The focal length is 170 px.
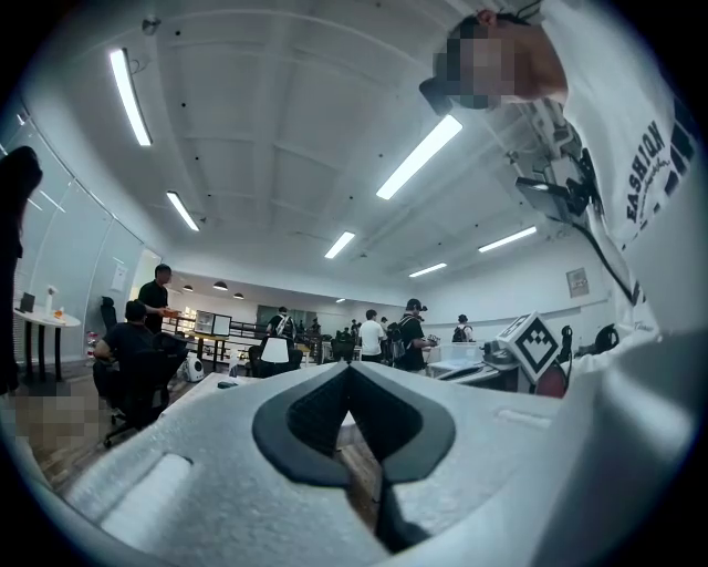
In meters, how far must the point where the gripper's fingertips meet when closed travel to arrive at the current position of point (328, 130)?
2.82

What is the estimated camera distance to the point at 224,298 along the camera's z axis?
5.90 meters

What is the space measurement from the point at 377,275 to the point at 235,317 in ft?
19.21

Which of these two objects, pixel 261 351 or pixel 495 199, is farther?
pixel 495 199

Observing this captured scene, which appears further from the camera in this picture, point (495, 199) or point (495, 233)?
point (495, 233)

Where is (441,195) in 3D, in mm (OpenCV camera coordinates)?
(1637, -1537, 2598)

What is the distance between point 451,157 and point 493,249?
3036 mm

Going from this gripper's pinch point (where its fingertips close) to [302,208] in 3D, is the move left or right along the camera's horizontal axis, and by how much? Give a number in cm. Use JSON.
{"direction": "left", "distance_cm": 107.6}

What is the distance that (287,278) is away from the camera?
4.31 meters

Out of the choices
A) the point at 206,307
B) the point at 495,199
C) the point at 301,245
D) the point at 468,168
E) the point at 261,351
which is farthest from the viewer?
the point at 206,307

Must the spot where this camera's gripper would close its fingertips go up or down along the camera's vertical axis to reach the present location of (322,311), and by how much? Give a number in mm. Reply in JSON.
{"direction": "down", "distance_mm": 1081}

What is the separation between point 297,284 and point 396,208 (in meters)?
3.08

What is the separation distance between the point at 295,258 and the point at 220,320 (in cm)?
247.7

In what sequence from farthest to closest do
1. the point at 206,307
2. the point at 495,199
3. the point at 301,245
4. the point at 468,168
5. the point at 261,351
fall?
1. the point at 206,307
2. the point at 301,245
3. the point at 495,199
4. the point at 468,168
5. the point at 261,351

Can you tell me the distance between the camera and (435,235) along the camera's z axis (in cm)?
365.4

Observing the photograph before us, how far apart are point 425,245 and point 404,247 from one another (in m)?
0.56

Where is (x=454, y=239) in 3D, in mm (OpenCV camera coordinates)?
(2531, -1009, 3658)

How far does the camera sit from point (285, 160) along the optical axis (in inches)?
92.70

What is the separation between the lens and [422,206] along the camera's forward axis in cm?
292.6

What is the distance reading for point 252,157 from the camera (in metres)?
2.23

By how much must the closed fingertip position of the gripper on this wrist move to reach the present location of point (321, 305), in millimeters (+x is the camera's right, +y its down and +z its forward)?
(-1086, 835, 5916)

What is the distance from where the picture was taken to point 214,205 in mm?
3160

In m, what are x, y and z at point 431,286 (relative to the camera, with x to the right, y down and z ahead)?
(2.829, 0.188, 5.484)

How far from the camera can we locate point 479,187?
224.7cm

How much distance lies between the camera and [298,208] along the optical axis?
342.5 cm

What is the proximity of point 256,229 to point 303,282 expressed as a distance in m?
2.04

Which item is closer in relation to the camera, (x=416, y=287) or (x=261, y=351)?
(x=261, y=351)
